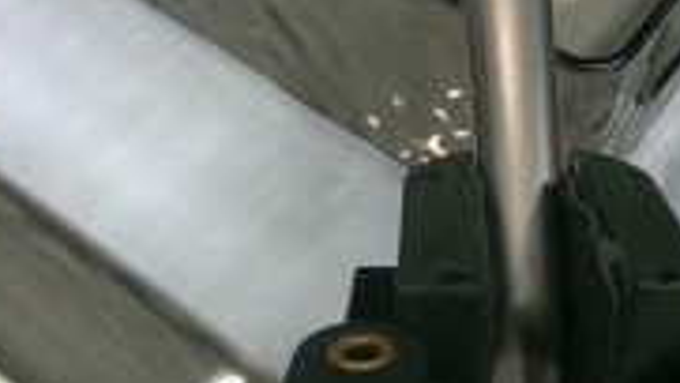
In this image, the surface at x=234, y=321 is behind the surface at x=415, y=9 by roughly 0.039 m.
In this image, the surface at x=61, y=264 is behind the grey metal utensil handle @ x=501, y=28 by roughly 0.135 m.
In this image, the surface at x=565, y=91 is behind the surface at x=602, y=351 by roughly 0.089 m.
